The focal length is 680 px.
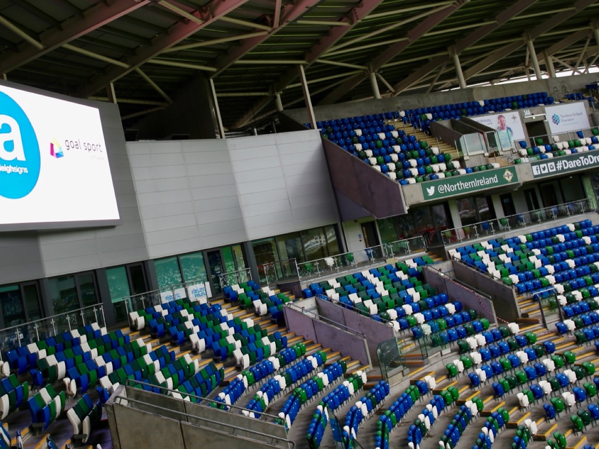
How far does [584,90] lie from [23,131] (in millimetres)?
31217

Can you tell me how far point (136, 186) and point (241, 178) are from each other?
14.3 feet

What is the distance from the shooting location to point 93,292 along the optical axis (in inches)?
741

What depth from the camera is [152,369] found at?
46.3 ft

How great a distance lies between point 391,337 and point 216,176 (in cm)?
871

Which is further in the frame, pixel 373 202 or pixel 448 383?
pixel 373 202

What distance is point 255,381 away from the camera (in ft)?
49.2

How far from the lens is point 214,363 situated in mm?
15736

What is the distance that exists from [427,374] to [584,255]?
422 inches

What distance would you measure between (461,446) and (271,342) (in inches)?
243

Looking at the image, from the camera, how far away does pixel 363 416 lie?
1372 centimetres

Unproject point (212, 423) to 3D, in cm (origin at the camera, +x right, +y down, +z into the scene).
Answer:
(-140, 321, 1090)

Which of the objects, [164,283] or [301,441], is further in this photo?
[164,283]

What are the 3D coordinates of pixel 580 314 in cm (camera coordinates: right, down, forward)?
(870, 277, 2096)

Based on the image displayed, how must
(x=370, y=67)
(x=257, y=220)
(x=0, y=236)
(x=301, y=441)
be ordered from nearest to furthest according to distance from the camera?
(x=301, y=441)
(x=0, y=236)
(x=257, y=220)
(x=370, y=67)

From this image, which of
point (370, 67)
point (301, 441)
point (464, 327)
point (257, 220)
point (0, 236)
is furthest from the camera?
point (370, 67)

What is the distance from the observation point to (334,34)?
26.2 m

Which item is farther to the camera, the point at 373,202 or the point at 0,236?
the point at 373,202

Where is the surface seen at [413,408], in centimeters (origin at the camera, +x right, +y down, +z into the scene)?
(254, 412, 1509)

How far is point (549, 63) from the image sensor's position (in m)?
39.3

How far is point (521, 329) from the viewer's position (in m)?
20.5

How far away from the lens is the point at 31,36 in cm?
1801

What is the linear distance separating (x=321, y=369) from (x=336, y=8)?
44.4ft
